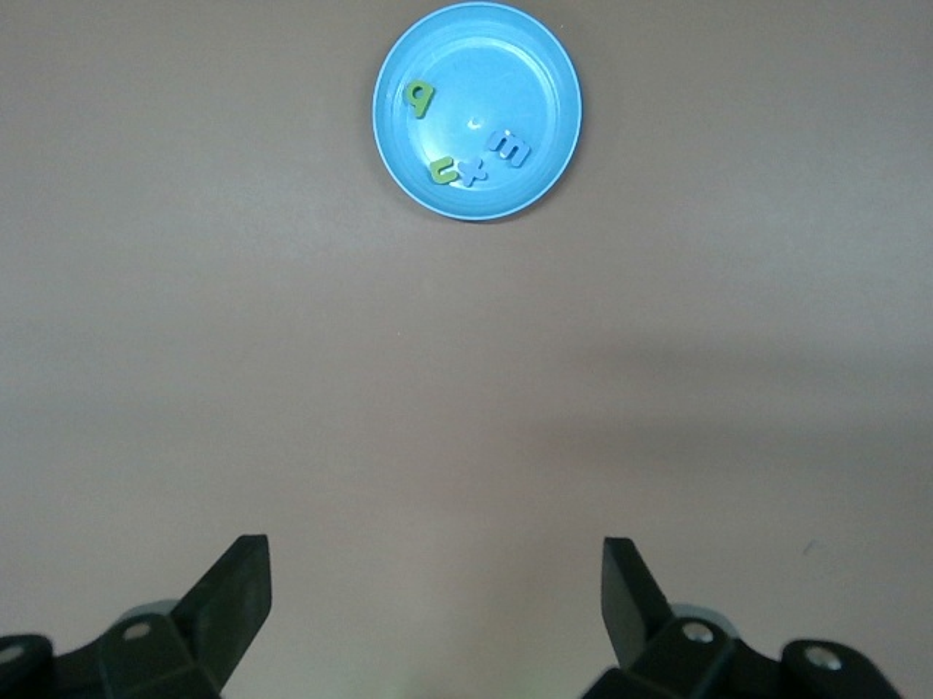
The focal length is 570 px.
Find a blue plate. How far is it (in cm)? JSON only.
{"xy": [477, 105], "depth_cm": 55.6}
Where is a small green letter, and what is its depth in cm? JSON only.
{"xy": [419, 93], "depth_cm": 55.3}
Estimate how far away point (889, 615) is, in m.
0.617
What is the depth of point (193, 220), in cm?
59.0
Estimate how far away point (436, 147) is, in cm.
56.4
